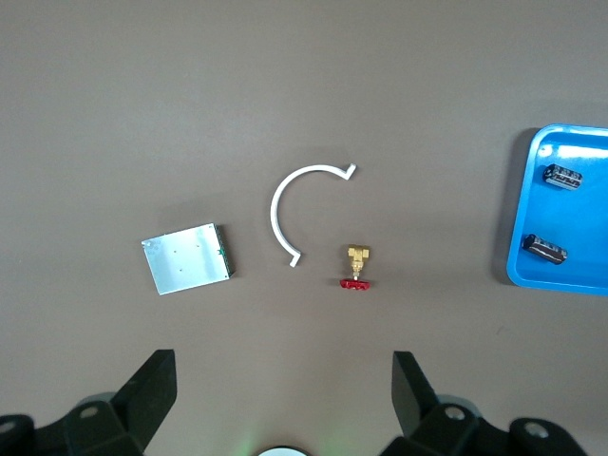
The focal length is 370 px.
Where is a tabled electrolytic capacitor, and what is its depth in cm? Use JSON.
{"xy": [547, 251], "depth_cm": 59.5}
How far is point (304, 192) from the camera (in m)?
0.628
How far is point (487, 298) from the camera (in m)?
0.644
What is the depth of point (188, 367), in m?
0.693
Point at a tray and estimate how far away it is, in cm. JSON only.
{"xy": [568, 218], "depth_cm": 61.2}
